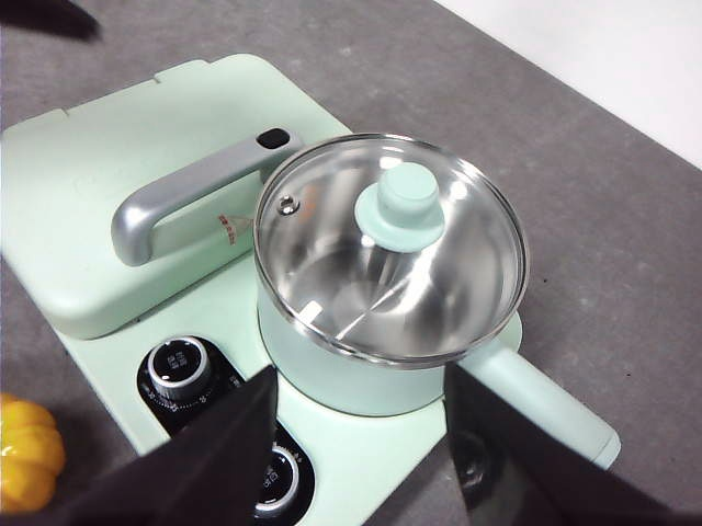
Would nudging the camera leftward bring the chrome handle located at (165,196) closer to the middle of the view?
=> Yes.
After releasing the chrome handle, which way in the camera image should the wrist move to get to the yellow pumpkin, right or left?
=> Left.
If a robot that mixes up left and right were told to grab the one on the right in this view, which of the lid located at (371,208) or the yellow pumpkin would it grab?
=> The yellow pumpkin.
Calling sorted(objects, key=lambda o: o.y) on pixel coordinates with y pointing down, which is first, the chrome handle or the yellow pumpkin?
=> The chrome handle.
